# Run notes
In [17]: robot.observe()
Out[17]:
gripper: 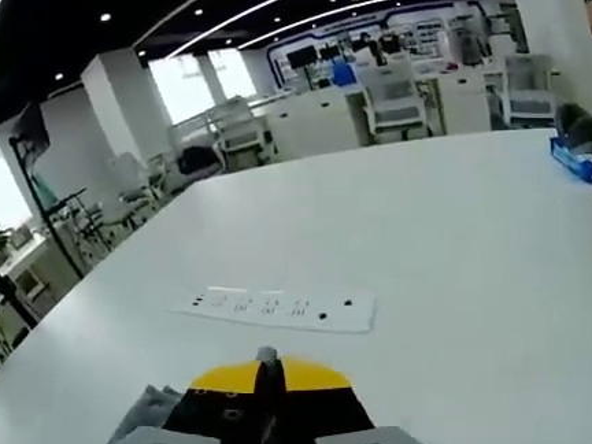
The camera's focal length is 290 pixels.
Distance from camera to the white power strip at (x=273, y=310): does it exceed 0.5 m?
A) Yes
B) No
B) No
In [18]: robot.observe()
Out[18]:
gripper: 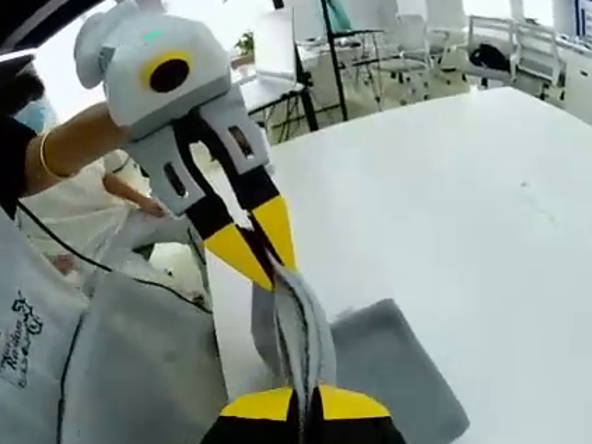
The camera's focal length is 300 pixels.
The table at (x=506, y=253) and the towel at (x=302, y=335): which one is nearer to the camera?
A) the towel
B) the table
A) the towel
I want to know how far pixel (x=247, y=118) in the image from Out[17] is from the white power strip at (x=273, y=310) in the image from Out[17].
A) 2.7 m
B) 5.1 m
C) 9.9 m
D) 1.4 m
A) 2.7 m
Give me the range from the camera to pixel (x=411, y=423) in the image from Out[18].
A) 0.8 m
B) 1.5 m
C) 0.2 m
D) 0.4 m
C) 0.2 m
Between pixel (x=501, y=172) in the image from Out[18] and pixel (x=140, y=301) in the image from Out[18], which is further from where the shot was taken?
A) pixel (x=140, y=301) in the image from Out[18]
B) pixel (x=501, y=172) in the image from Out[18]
B) pixel (x=501, y=172) in the image from Out[18]
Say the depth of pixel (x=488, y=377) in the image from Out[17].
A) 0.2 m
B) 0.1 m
A) 0.2 m
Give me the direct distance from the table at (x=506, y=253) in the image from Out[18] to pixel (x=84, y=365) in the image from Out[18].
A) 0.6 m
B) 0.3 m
A) 0.6 m
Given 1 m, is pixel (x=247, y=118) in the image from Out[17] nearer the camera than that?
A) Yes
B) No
B) No
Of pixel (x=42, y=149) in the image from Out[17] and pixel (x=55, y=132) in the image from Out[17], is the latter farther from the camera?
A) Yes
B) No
A) Yes
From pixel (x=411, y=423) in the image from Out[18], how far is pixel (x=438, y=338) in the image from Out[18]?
0.1 m
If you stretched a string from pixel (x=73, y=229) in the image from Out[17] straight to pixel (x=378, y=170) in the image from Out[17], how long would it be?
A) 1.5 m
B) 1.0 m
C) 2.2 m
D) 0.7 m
C) 2.2 m
